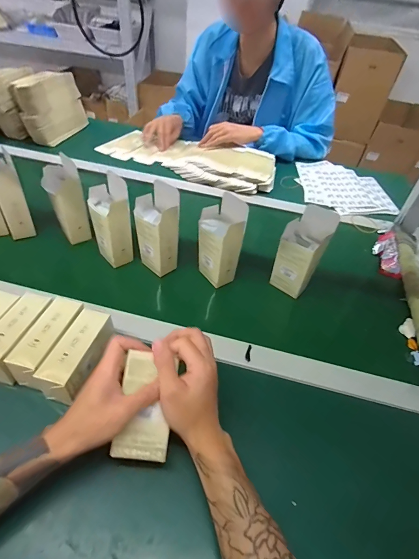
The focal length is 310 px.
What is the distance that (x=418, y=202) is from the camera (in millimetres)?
663

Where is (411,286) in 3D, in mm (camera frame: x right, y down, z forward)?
(370, 13, 576)

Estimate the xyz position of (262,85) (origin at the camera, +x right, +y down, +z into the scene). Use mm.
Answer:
(164, -598, 970)

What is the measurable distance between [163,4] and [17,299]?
2.527 metres

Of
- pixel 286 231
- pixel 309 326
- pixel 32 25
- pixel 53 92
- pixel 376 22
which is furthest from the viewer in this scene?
pixel 32 25

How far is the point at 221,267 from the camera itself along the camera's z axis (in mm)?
533

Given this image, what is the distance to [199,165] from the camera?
81.5 cm

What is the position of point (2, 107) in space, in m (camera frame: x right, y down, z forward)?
(-0.554, -0.460, 0.839)

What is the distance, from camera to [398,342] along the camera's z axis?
0.509 m

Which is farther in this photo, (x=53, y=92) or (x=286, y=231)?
(x=53, y=92)

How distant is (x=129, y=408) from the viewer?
13.04 inches

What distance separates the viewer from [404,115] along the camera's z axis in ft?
7.216

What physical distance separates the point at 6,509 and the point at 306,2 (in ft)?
8.495

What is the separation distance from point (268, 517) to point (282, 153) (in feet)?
2.814

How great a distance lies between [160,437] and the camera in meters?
0.337

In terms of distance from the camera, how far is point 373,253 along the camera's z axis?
66.7 centimetres

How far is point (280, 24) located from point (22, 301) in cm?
95.0

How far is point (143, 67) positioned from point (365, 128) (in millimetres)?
1493

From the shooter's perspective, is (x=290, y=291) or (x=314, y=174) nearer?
(x=290, y=291)

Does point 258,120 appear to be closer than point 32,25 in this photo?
Yes

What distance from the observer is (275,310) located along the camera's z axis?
0.616 m

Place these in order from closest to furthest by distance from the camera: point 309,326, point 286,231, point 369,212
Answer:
1. point 286,231
2. point 309,326
3. point 369,212

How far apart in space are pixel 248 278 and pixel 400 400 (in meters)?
0.318
